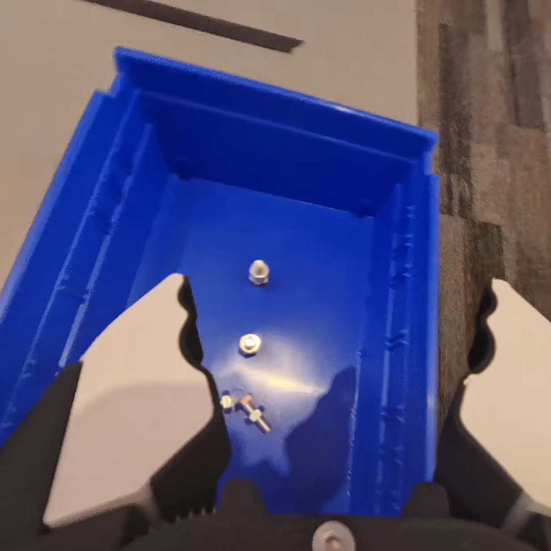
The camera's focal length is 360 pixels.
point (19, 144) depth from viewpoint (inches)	13
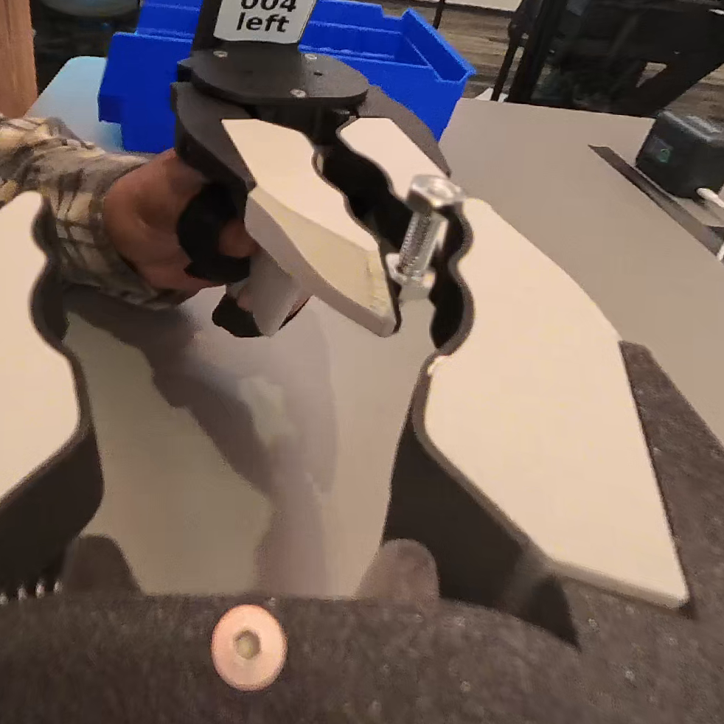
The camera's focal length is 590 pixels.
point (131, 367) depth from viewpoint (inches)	12
